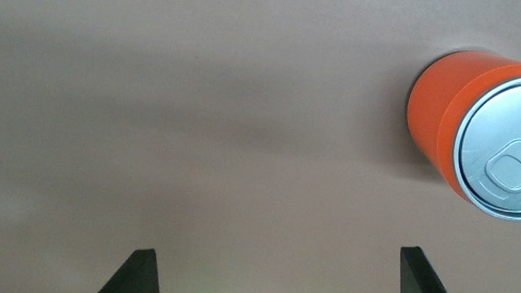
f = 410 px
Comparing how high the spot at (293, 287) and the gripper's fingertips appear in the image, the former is lower.
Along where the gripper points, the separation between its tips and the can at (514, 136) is 281 mm.
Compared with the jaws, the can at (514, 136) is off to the right.
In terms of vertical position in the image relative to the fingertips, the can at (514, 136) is further up.
